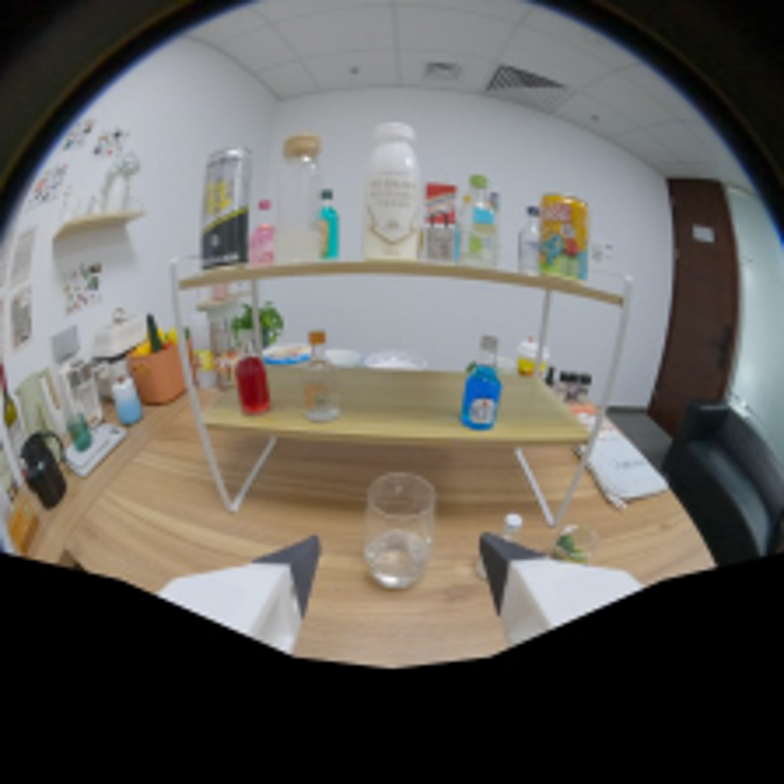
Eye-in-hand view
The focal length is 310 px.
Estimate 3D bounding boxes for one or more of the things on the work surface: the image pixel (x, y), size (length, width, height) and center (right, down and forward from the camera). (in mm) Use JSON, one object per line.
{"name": "clear drinking glass", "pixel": [400, 509], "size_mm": [68, 64, 134], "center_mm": [7, 157, 291]}

